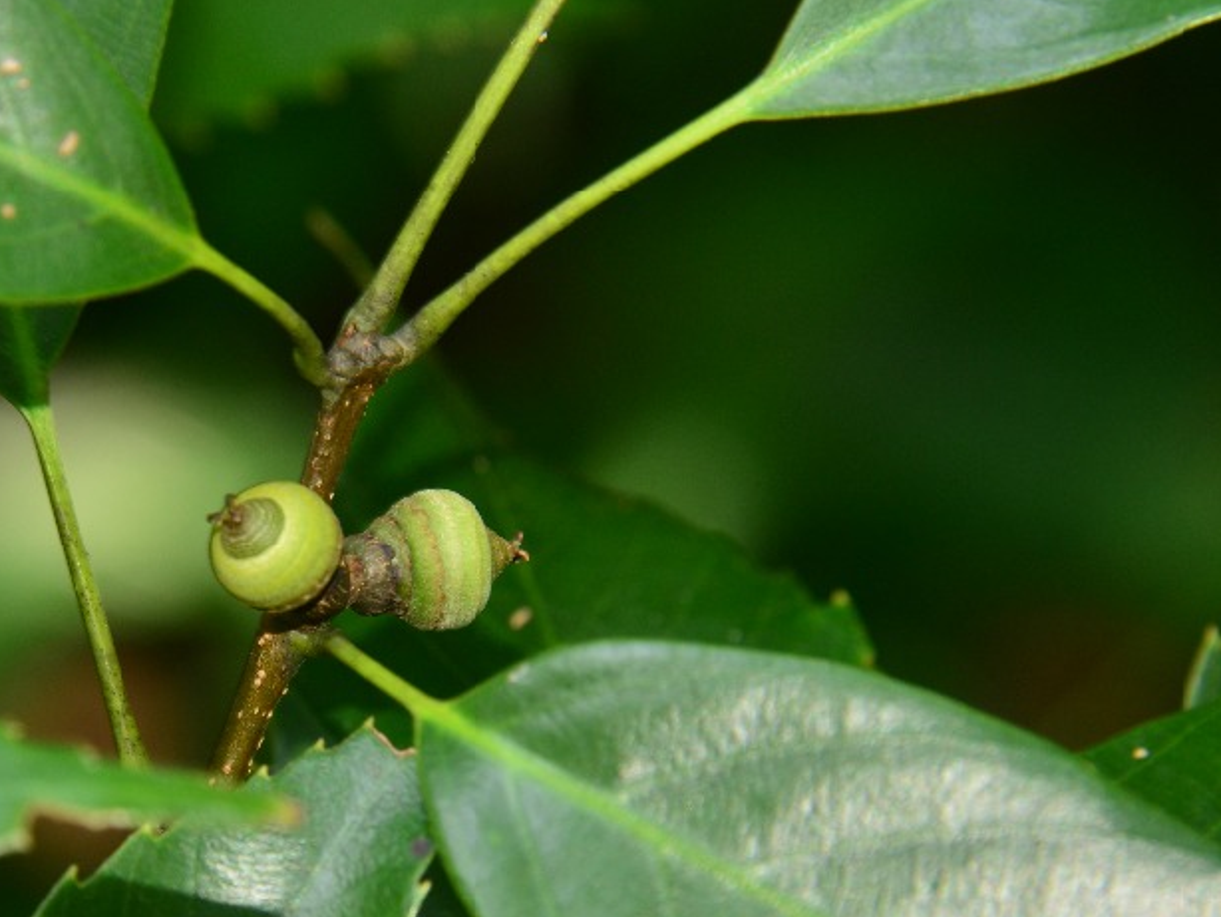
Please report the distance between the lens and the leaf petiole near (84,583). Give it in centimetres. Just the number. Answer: 23.7
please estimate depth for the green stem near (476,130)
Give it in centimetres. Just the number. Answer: 22.9
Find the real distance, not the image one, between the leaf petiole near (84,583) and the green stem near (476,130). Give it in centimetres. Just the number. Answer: 4.3
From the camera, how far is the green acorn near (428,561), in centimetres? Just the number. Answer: 22.5
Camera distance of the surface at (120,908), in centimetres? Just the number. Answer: 22.2
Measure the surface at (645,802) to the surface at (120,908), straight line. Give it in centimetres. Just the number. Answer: 3.7
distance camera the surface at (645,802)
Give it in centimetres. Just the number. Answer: 21.0
